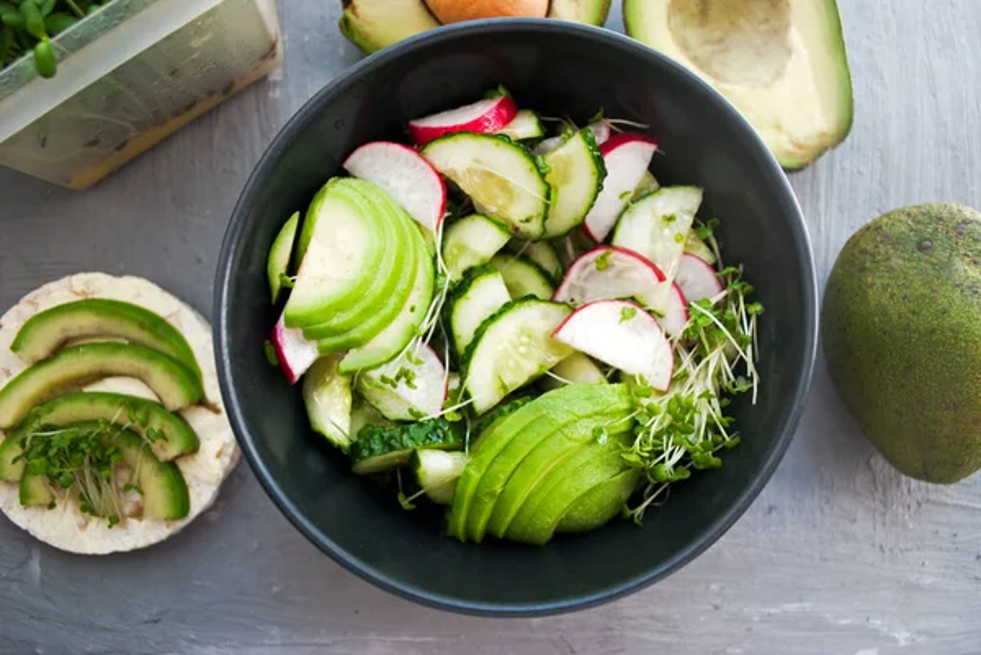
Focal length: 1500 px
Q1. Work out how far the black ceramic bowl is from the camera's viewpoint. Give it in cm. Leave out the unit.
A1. 46.9

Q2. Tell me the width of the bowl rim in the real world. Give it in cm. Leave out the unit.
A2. 17.2

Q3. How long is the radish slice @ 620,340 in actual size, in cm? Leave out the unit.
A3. 3.4

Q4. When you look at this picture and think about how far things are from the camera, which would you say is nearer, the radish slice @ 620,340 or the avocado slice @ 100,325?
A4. radish slice

